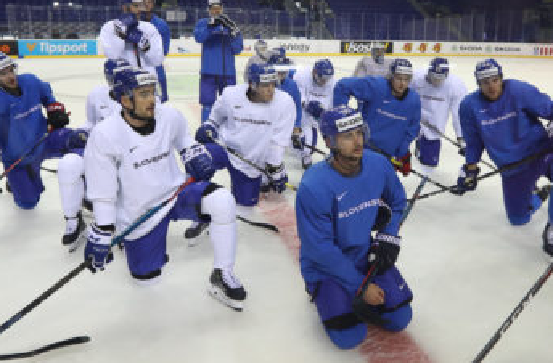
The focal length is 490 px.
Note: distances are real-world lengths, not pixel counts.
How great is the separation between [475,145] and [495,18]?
19974 millimetres

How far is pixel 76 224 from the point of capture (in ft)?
12.9

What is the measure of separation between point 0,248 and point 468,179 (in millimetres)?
3824

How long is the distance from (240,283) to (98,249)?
0.88 m

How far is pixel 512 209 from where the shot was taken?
4.17m

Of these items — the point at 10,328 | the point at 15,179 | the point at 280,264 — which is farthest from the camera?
the point at 15,179

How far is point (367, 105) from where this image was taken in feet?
16.8

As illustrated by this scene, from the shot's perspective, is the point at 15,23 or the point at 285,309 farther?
the point at 15,23

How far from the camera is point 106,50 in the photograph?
6.00 metres

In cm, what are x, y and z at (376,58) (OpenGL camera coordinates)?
(144, 175, -668)

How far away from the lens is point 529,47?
2035 centimetres

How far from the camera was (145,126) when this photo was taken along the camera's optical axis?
3.19 meters

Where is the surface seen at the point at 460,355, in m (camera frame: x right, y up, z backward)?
(0.99, -0.92, -2.66)

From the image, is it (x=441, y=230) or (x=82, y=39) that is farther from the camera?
(x=82, y=39)

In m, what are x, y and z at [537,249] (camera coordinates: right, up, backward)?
(2.07, -0.53, -3.78)

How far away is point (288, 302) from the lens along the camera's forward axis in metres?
3.19

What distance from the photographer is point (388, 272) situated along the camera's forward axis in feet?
9.32

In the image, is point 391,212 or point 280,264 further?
point 280,264

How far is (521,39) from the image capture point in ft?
70.3

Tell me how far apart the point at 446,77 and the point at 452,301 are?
3365mm

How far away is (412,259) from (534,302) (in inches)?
34.8

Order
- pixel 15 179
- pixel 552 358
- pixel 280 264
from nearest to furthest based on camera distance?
pixel 552 358, pixel 280 264, pixel 15 179

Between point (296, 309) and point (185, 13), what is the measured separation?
18007mm
